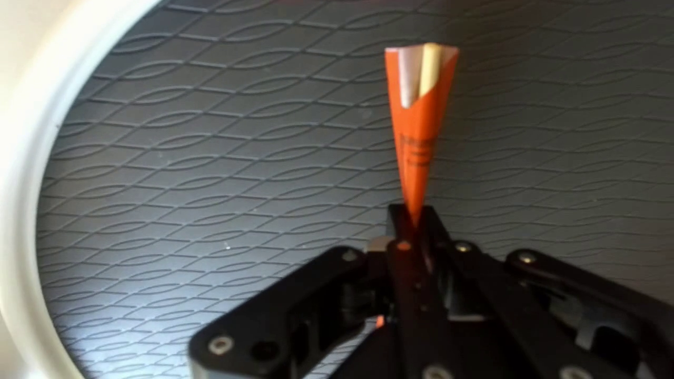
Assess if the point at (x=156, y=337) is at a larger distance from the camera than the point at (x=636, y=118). Yes.
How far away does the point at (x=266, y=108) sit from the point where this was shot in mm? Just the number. 168
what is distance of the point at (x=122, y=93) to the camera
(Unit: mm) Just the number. 166
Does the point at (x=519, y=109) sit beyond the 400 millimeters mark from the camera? No.
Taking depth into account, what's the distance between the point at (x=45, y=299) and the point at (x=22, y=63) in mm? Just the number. 133
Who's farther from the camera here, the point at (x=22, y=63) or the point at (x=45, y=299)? point at (x=45, y=299)
